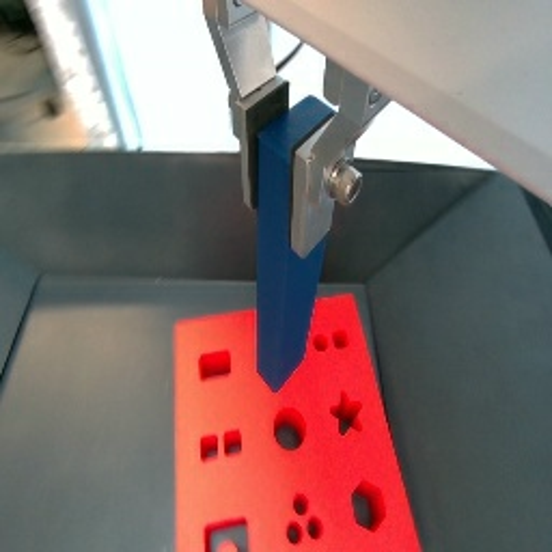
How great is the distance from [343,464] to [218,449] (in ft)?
0.43

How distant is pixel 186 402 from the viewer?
373 millimetres

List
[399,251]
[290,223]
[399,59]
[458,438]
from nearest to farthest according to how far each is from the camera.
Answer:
[399,59], [290,223], [458,438], [399,251]

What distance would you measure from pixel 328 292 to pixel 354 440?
182 mm

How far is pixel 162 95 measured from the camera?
1.458 feet

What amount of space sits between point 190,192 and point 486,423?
1.263 feet

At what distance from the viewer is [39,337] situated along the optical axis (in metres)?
0.45

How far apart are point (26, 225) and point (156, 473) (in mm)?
303

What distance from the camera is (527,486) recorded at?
29.9cm

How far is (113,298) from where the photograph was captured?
48.3 centimetres

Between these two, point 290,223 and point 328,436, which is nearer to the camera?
point 290,223

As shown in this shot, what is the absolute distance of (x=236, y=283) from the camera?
1.646 feet

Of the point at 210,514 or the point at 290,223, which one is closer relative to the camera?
the point at 290,223

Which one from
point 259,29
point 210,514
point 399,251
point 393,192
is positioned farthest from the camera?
point 399,251

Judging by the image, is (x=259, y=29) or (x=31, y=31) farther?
(x=31, y=31)

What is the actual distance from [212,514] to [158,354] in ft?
0.59

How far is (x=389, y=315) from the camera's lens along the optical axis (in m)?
0.46

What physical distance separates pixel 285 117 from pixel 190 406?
29.6cm

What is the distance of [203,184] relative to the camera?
426 mm

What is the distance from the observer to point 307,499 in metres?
0.34

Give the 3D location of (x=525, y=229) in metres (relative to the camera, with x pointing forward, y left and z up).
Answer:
(0.359, -0.275, 0.037)

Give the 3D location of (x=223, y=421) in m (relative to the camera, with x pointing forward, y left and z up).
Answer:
(0.364, 0.050, -0.119)

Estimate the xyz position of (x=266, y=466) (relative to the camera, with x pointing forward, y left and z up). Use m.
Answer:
(0.347, 0.004, -0.148)
